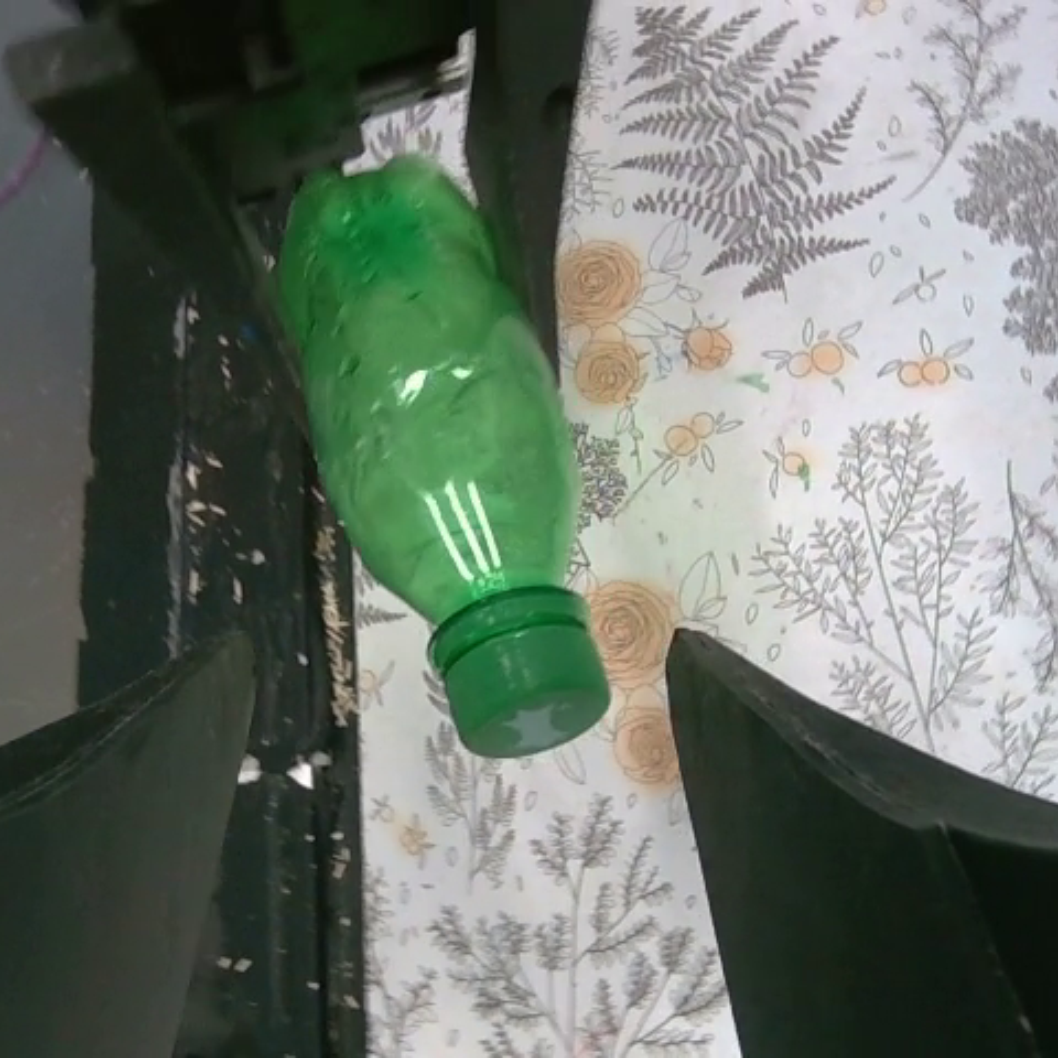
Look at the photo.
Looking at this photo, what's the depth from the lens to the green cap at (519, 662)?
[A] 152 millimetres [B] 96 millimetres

A

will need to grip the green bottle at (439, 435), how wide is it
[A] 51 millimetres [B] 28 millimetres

A

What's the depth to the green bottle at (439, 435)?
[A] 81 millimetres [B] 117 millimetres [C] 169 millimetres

C

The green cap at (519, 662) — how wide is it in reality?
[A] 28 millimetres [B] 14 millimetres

A

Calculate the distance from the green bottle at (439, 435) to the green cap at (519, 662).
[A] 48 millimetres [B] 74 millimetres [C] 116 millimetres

A

